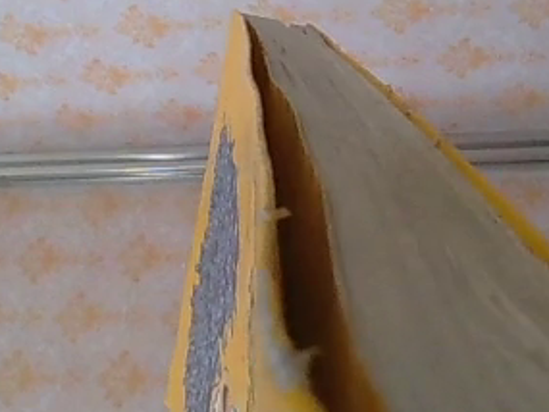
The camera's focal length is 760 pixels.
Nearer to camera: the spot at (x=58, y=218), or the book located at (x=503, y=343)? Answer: the book located at (x=503, y=343)
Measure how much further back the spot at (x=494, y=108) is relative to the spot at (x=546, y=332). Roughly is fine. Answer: 75 centimetres
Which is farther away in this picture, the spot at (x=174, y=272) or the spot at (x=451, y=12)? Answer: the spot at (x=174, y=272)
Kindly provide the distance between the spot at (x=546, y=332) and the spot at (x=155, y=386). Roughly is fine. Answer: 77 centimetres
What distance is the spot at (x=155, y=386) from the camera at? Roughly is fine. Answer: 79 centimetres
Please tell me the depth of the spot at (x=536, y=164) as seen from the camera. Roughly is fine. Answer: 84 centimetres
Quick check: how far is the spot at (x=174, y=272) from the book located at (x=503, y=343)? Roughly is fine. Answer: 81 centimetres
